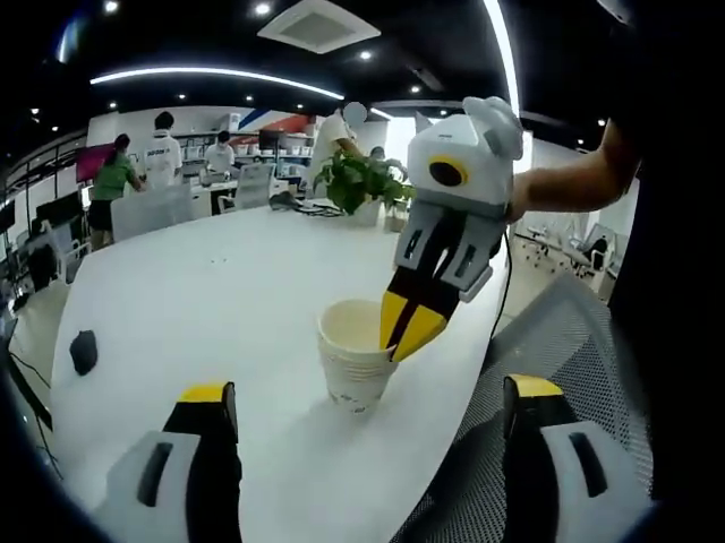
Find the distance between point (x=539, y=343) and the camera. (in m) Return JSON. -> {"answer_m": 0.3}
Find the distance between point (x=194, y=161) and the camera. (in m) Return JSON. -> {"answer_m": 3.7}
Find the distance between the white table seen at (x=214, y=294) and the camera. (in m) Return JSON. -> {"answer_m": 0.4}
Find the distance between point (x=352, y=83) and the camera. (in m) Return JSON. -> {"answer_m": 3.9}
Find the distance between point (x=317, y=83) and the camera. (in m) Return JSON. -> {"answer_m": 3.8}
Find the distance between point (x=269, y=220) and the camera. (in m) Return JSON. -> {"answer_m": 0.9}
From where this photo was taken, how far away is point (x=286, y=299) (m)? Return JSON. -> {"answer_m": 0.4}
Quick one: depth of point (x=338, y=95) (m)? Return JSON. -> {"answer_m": 4.1}
